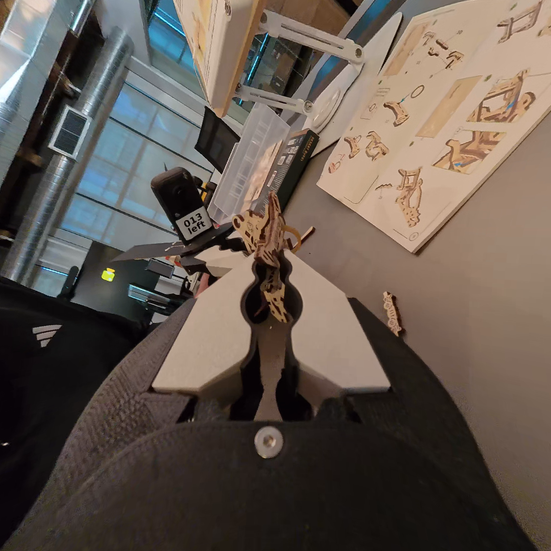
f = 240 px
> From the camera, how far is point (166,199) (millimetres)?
264 mm
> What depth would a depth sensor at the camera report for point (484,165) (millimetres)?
137 mm
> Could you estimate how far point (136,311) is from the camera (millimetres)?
3579 mm
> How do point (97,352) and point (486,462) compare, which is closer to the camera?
point (486,462)
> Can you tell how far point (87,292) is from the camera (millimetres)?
3352 mm
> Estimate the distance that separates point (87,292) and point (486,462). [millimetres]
4252 mm
